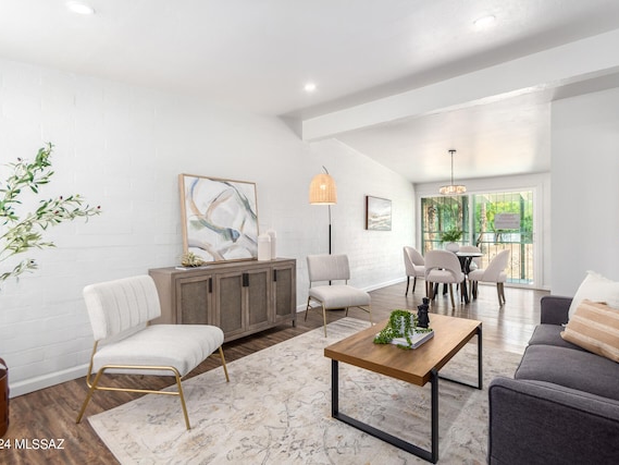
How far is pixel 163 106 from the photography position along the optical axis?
3.48 meters

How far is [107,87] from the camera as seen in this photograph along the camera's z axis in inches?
122

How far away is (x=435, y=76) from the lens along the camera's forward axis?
3230 millimetres

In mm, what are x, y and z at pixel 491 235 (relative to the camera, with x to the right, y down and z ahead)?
(3799, 68, 7084)

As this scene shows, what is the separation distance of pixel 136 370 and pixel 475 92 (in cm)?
349

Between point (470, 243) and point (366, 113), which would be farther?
point (470, 243)

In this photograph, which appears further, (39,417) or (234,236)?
(234,236)

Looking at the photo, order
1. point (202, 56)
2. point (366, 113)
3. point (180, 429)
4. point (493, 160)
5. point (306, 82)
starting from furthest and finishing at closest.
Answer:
point (493, 160), point (366, 113), point (306, 82), point (202, 56), point (180, 429)

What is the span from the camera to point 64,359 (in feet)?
9.34

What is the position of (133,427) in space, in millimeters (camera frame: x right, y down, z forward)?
(-1056, 1170, 2106)

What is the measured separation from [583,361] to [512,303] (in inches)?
151

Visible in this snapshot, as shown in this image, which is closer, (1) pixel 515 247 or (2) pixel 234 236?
(2) pixel 234 236

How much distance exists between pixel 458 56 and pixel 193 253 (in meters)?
3.00

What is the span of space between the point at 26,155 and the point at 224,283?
1.86 metres

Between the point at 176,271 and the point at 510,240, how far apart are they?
6421 mm

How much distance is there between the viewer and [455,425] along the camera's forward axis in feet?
6.68

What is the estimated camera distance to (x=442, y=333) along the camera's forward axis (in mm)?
2404

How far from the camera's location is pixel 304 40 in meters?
2.58

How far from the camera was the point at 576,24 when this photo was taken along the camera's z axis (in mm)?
2386

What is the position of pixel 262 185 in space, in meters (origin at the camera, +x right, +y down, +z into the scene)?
(-0.59, -0.59, 4.40)

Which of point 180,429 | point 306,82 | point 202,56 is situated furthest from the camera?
point 306,82

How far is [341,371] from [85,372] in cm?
214

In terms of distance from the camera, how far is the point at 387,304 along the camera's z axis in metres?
5.32
